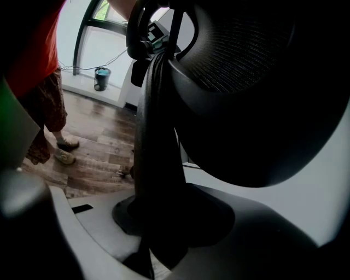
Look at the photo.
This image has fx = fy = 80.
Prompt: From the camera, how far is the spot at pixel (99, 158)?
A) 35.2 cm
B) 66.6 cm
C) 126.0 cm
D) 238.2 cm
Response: B) 66.6 cm

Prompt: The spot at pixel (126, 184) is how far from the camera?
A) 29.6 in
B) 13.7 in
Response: A) 29.6 in

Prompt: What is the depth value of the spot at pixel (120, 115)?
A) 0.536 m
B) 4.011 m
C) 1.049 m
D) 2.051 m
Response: C) 1.049 m

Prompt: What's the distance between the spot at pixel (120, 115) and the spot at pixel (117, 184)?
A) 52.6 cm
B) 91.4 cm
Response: B) 91.4 cm

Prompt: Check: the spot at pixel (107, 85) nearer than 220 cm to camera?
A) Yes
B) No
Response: A) Yes

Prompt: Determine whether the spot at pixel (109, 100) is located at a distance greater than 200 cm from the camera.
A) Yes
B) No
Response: B) No

